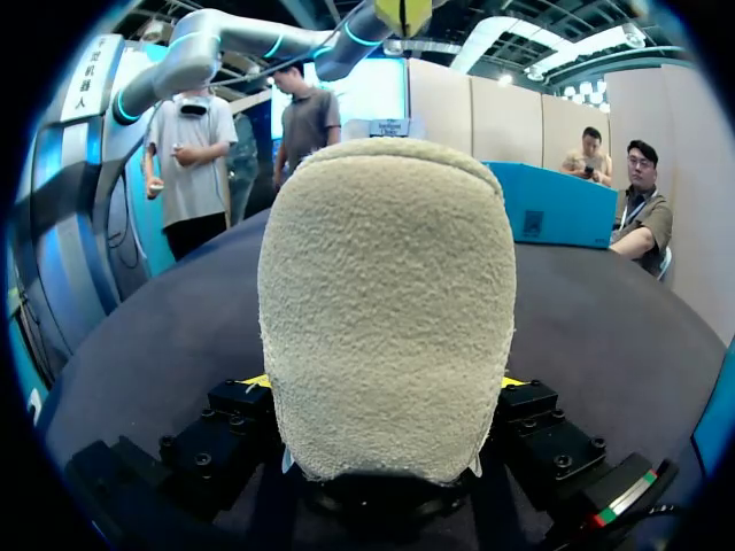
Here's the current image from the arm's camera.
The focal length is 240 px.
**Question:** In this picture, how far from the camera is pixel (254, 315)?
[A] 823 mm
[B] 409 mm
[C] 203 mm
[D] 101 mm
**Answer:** [C]

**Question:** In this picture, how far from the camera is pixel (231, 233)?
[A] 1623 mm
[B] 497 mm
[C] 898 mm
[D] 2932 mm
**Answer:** [B]

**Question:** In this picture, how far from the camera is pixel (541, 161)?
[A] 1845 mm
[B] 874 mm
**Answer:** [A]

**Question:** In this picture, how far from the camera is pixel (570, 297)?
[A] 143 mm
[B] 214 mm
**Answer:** [B]

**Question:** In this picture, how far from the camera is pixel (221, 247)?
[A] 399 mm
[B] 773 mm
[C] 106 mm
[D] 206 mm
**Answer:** [A]

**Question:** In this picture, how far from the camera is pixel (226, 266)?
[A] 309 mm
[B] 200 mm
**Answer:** [A]

